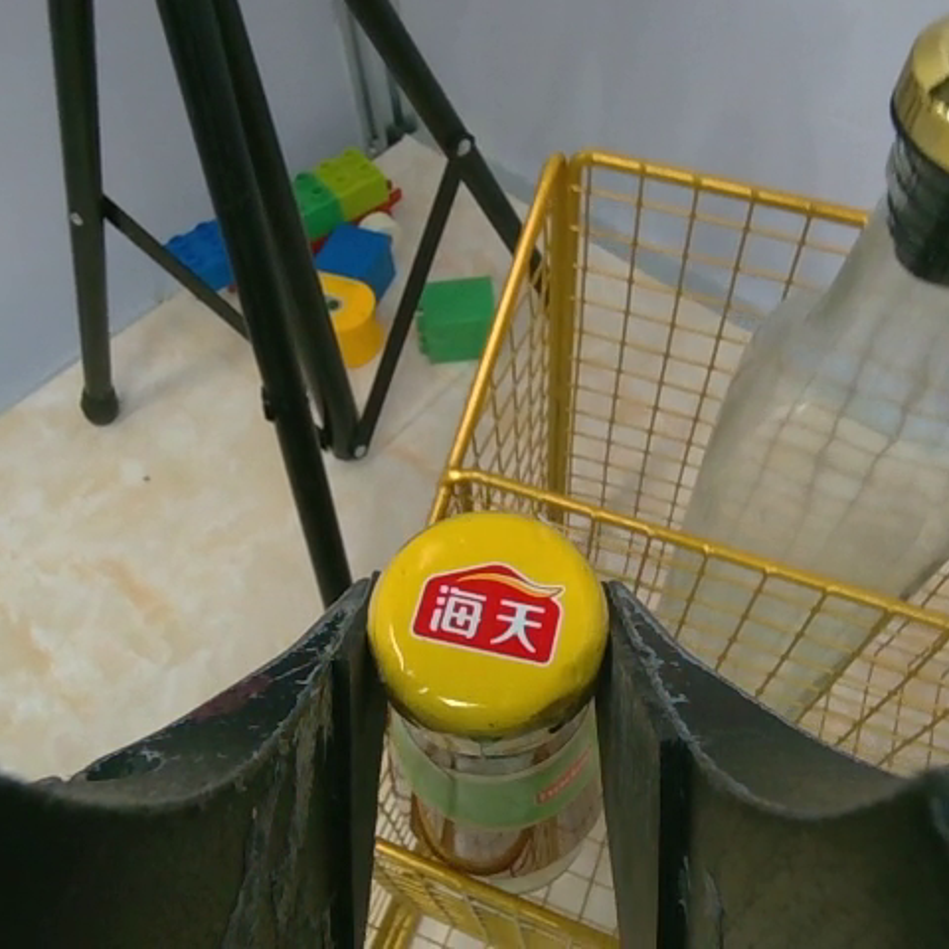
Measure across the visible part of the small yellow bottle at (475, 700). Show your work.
Actual size: about 2.7 cm
Edges: (391, 698), (589, 704)
Size in pixels = sqrt((589 - 391)^2 + (704 - 698)^2) = 198 px
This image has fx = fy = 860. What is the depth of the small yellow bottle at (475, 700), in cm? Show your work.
Distance from the camera = focal length * actual size / size in pixels = 860 * 2.7 / 198 = 11.7 cm
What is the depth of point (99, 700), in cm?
37.8
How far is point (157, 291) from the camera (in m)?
0.512
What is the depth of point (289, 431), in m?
0.279
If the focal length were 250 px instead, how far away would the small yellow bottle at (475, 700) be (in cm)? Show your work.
Distance from the camera = focal length * actual size / size in pixels = 250 * 2.7 / 198 = 3.4 cm
